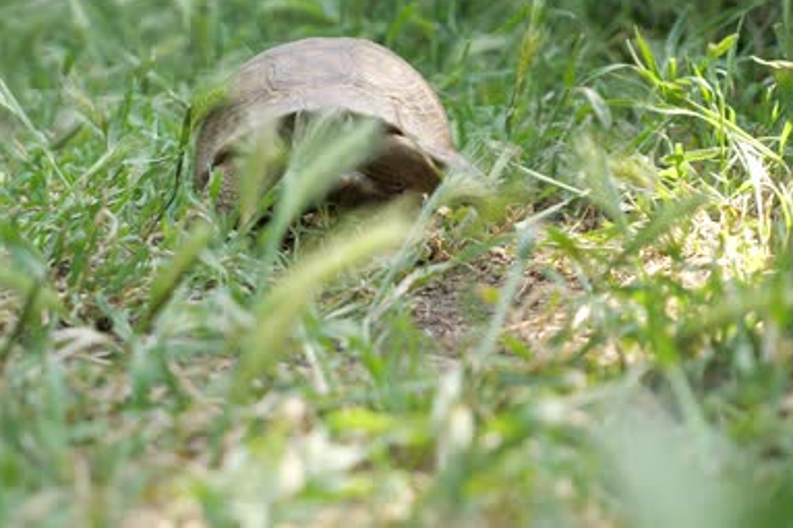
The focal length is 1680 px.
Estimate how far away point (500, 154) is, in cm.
103.4
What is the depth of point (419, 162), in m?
0.99
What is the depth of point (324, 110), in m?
0.98
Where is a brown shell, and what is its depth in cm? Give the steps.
Position in the image: (342, 94)
Opposite edges: (226, 94), (448, 125)
Size in pixels = √((448 - 226)² + (125 - 94)²) = 224 px
Real size ≈ 13.5 cm
Distance = focal length · real size / size in pixels = 1680 · 13.5 / 224 = 101.2 cm
